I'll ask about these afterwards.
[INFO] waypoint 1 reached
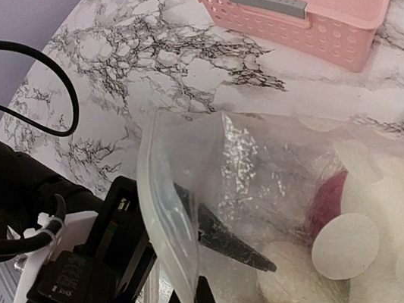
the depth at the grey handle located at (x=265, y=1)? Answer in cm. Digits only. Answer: 20.6
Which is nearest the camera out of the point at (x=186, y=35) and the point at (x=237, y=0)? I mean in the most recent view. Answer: point at (x=237, y=0)
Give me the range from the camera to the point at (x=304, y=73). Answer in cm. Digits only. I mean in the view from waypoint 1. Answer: 25.9
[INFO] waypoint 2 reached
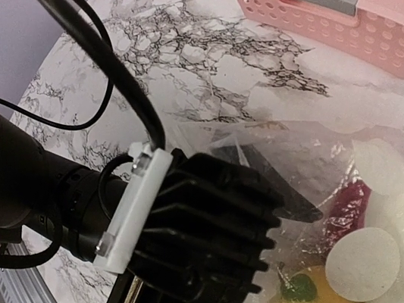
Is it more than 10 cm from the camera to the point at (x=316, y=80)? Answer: yes
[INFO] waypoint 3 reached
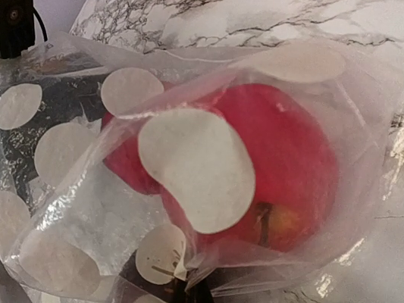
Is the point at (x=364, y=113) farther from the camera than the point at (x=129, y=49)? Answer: no
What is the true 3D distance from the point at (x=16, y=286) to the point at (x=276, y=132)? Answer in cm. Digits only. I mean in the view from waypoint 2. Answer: 45.2
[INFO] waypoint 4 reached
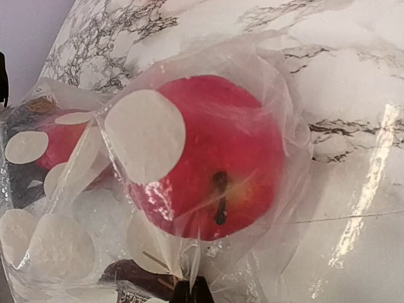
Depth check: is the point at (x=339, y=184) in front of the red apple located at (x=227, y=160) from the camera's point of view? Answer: no
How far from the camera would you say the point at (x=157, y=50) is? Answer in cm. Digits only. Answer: 24.2
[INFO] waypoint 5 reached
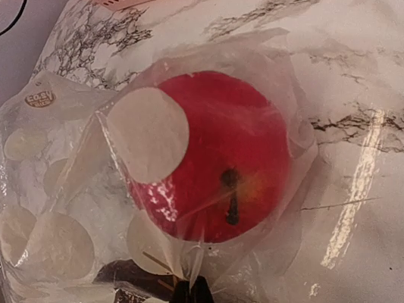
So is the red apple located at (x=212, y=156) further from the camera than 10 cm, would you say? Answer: no
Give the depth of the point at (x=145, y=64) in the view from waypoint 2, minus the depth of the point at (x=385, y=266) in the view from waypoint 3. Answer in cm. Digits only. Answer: 23.8
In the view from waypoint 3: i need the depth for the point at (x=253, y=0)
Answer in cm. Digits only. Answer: 18.6
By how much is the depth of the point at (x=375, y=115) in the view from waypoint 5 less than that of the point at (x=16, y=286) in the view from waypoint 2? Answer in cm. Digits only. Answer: 20.4
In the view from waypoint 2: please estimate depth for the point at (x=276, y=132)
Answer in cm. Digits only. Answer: 23.3
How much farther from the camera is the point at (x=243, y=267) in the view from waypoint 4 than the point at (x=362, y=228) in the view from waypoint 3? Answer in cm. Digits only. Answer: 2.7
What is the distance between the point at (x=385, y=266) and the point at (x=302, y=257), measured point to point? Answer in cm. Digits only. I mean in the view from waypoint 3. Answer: 4.3
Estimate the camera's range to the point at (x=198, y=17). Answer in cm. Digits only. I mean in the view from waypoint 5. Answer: 21.1
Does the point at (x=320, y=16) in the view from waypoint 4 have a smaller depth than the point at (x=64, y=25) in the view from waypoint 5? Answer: yes
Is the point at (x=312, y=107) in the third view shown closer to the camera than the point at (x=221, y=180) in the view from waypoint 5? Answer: no
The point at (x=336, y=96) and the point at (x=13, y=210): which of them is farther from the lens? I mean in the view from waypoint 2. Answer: point at (x=336, y=96)
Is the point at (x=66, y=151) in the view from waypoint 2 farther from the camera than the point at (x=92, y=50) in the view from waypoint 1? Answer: no
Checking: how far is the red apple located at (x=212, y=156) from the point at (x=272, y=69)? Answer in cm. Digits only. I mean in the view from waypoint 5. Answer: 9.4
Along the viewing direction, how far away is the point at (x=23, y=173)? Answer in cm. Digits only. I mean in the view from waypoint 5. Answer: 13.0
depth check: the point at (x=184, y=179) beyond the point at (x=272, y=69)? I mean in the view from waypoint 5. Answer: no
